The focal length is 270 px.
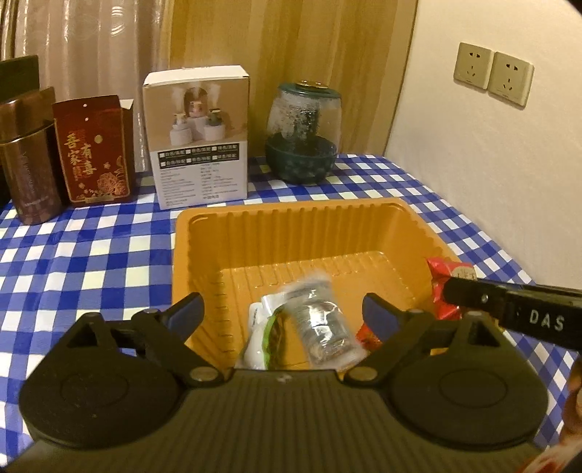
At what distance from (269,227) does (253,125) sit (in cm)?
27.3

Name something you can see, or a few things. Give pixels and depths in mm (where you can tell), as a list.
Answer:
- dark red box (95, 149): 295 mm
- brown tin (29, 164)
- white box (200, 135): 318 mm
- orange tray (291, 233): 293 mm
- clear silver snack packet (320, 324)

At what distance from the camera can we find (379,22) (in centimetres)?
41.6

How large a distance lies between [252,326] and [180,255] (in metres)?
0.085

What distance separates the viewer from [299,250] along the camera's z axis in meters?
0.305

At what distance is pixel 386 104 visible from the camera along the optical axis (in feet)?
1.814

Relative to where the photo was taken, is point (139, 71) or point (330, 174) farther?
point (139, 71)

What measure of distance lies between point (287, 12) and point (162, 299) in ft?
1.566

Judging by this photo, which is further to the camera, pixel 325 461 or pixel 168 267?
pixel 168 267

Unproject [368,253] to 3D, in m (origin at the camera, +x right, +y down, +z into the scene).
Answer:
(0.108, 0.030, 0.333)

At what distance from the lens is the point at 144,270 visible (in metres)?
0.270

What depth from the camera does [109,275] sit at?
25.2cm

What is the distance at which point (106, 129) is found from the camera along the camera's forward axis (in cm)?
28.6

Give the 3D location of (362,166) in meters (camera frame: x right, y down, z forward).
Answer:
(0.169, -0.137, 0.557)

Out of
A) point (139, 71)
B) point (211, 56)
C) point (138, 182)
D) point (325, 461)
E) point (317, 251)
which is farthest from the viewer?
point (139, 71)

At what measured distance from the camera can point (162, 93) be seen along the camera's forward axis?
268mm

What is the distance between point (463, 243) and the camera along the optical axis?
1.244ft

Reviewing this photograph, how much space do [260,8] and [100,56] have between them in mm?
1005
